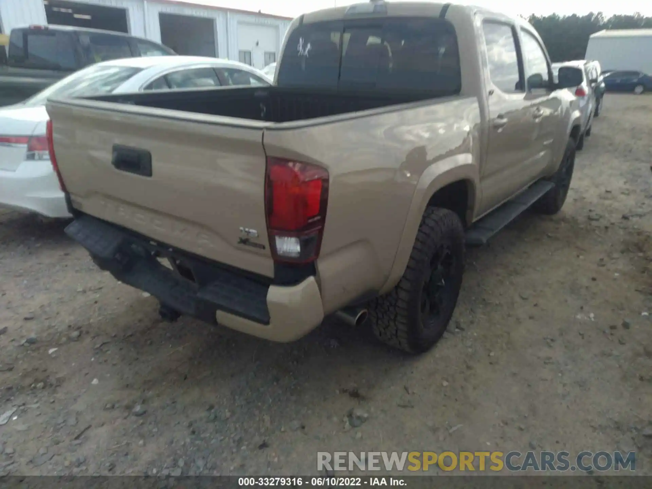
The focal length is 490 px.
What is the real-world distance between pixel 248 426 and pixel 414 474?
86cm

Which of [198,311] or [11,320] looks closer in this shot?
[198,311]

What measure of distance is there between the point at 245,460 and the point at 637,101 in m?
26.3

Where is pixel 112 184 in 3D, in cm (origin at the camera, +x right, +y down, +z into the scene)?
(-111, -31, 253)

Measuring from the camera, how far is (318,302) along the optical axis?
211cm

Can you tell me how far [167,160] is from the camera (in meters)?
2.20

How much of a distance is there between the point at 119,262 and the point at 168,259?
1.15 ft

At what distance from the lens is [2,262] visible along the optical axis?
14.2ft

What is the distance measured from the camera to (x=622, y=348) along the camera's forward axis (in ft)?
10.4

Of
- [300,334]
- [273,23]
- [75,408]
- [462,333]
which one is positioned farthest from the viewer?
[273,23]

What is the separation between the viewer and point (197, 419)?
2.54 m

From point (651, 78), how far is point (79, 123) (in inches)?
1302

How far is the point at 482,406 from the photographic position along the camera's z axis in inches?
104

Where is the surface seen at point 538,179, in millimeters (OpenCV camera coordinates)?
(2151, -654, 4914)

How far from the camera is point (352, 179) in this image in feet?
6.89

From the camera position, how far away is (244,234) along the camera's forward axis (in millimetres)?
2059

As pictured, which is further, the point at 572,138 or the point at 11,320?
the point at 572,138

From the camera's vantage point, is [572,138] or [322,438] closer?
[322,438]

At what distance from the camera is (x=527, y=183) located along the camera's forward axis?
438 centimetres

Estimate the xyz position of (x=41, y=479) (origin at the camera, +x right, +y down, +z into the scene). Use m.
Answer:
(-1.28, 1.06, 2.20)

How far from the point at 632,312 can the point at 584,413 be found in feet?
4.54

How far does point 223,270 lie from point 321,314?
514mm

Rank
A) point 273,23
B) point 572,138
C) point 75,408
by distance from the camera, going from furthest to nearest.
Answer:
1. point 273,23
2. point 572,138
3. point 75,408
